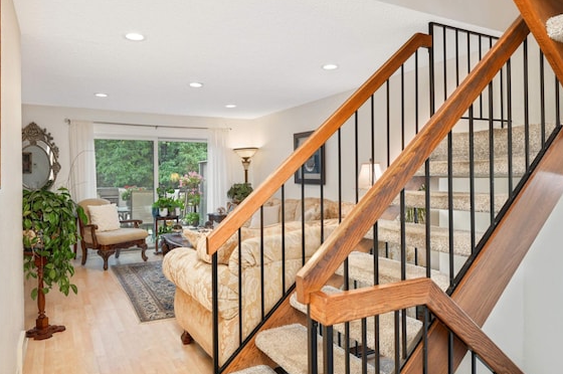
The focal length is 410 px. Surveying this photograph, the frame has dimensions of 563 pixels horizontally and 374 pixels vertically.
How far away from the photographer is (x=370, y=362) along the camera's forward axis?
2.85m

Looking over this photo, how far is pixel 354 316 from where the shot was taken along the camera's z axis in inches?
51.6

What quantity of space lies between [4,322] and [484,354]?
6.73ft

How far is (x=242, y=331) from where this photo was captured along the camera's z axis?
7.95ft

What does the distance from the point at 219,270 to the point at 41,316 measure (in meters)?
1.74

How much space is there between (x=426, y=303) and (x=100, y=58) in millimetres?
3294

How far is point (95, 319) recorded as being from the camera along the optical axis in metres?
3.54

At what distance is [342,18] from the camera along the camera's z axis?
2745mm

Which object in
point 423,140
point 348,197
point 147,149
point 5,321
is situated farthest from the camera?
point 147,149

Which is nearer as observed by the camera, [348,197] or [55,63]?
[55,63]

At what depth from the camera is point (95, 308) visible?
12.5ft

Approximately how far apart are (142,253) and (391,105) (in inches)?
152

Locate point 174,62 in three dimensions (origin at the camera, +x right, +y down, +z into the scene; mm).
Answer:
(-966, -1120, 3677)

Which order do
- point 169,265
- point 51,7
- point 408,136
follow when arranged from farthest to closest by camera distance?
point 408,136 > point 169,265 > point 51,7

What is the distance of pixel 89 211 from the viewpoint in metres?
5.47

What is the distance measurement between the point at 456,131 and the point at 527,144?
2.02 m

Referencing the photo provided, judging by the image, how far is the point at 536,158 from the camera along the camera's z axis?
194 centimetres

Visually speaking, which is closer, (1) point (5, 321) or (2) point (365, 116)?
(1) point (5, 321)

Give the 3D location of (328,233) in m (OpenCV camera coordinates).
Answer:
(0.31, 0.31, 2.77)

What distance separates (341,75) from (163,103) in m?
2.62

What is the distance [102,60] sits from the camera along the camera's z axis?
3588mm

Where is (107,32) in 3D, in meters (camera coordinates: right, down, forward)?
(-1.24, -1.10, 2.88)

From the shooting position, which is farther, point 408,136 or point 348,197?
point 348,197
